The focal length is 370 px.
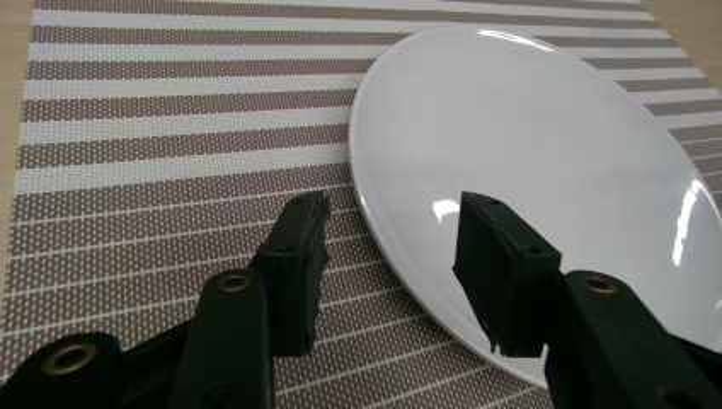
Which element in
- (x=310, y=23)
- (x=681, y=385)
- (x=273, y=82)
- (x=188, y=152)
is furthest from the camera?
(x=310, y=23)

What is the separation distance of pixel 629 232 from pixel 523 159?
6.6 centimetres

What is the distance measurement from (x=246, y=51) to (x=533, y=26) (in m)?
0.21

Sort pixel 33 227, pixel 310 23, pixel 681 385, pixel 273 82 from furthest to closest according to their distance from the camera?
pixel 310 23
pixel 273 82
pixel 33 227
pixel 681 385

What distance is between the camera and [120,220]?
0.14 m

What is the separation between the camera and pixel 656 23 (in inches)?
12.75

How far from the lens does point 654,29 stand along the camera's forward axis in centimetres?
31.8

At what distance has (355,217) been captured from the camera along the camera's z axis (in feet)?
0.54

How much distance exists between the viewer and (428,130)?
0.20 metres

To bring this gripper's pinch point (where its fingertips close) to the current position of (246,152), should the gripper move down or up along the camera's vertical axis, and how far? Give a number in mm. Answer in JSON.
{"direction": "up", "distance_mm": 31}

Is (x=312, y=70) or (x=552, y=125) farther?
(x=552, y=125)

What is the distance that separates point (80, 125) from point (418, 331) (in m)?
0.16

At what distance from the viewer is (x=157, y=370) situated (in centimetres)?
6.3

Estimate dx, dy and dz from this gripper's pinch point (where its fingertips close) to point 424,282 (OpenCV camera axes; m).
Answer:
(0.013, 0.020, 0.019)

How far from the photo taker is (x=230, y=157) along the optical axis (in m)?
0.16

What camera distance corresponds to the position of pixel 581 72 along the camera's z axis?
231 mm

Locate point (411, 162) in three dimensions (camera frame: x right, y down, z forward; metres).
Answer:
(0.024, -0.020, 0.180)

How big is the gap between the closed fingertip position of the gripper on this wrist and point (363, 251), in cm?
4.6

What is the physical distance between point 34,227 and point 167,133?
0.06 metres

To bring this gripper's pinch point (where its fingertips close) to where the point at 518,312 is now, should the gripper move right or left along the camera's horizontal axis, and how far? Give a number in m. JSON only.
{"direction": "right", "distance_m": 0.022}

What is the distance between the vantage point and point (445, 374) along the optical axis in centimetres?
14.2

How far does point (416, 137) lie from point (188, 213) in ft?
0.37

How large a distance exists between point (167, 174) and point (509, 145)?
0.562 feet

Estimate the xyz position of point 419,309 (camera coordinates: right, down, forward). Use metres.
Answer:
(0.024, 0.043, 0.152)

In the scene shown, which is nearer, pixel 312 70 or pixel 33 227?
pixel 33 227

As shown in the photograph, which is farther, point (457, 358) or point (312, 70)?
point (312, 70)

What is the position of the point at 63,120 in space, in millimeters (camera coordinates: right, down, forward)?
(-123, -35, 152)
